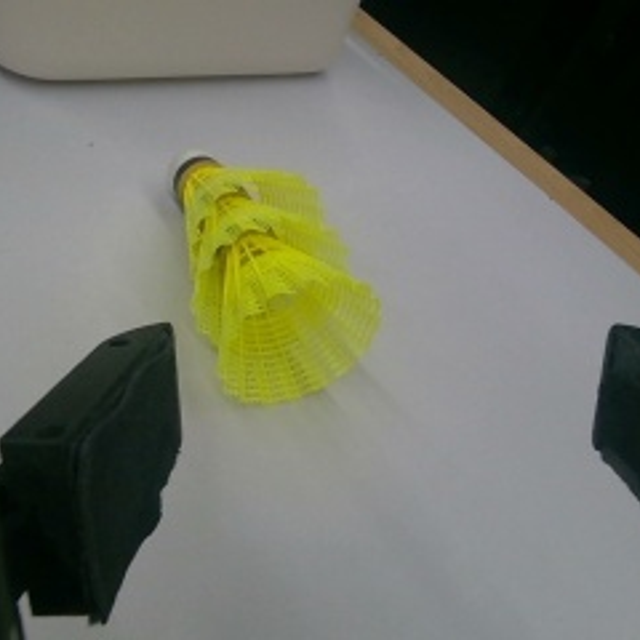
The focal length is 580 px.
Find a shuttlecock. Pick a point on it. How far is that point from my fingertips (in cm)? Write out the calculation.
Where the fingertips would meet: pixel (383, 353), depth: about 11.2 cm
Shuttlecock: pixel (268, 284), depth: about 20.0 cm
Forward = object depth - fingertip depth = 20.0 - 11.2 = 8.8 cm
Right of the fingertips: about -3.3 cm
Down from the fingertips: about -1.9 cm
Straight-line distance = sqrt(forward^2 + right^2 + down^2) = sqrt(8.8^2 + (-3.3)^2 + (-1.9)^2) = 9.6 cm
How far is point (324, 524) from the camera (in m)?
0.205
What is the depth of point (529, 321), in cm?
32.7
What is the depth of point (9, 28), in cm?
28.3
